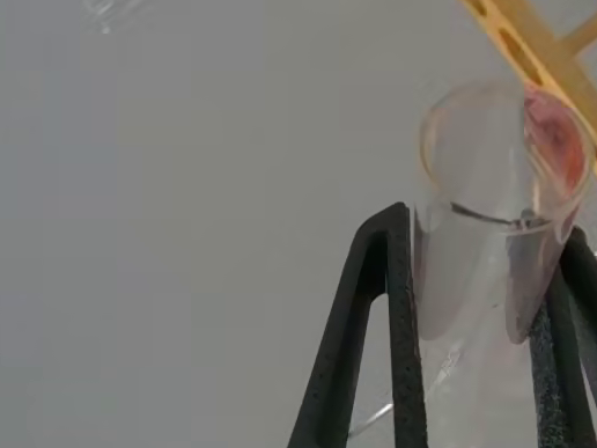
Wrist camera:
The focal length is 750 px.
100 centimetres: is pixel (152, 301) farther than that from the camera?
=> no
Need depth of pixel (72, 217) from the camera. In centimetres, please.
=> 51 centimetres
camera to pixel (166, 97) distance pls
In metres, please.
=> 0.50 metres
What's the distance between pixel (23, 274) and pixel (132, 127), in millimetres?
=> 124 millimetres
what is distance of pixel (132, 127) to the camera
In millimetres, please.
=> 502 millimetres
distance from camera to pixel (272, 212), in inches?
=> 19 inches
